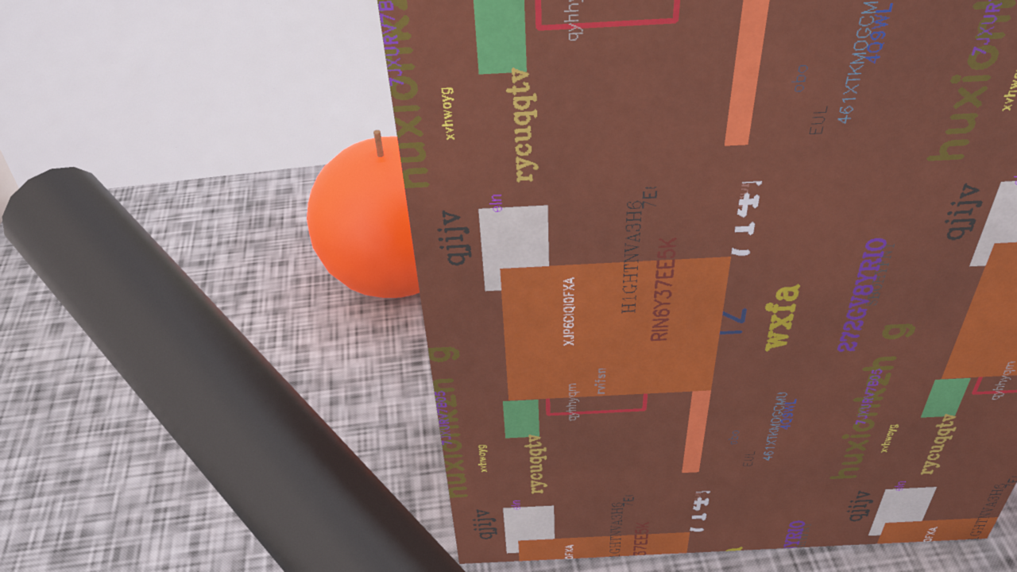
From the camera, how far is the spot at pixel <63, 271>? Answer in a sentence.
From the lens, the spot at pixel <63, 271> is about 18.7 cm away.
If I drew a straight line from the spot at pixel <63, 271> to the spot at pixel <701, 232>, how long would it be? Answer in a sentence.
The actual distance between the spot at pixel <63, 271> and the spot at pixel <701, 232> is close to 12.8 cm.
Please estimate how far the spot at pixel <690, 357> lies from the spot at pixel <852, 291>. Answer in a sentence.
Measured point to point, the spot at pixel <690, 357> and the spot at pixel <852, 291> are 4.0 cm apart.
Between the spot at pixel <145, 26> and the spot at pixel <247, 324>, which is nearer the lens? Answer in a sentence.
Looking at the spot at pixel <247, 324> and the spot at pixel <145, 26>, what sits nearer the lens is the spot at pixel <247, 324>.
